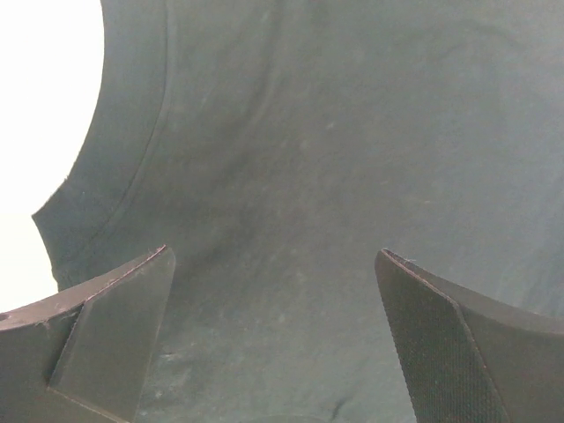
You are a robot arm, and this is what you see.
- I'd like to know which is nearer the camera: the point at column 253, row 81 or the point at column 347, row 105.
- It's the point at column 253, row 81.
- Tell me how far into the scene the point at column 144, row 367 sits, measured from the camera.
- I'd say 4.7 inches.
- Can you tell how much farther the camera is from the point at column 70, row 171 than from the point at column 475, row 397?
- 3.3 inches.
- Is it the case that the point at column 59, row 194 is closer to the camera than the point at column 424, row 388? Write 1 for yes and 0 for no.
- 0
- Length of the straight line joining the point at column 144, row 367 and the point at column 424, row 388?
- Somewhere around 3.6 inches.
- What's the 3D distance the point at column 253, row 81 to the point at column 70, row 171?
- Approximately 4.0 inches.
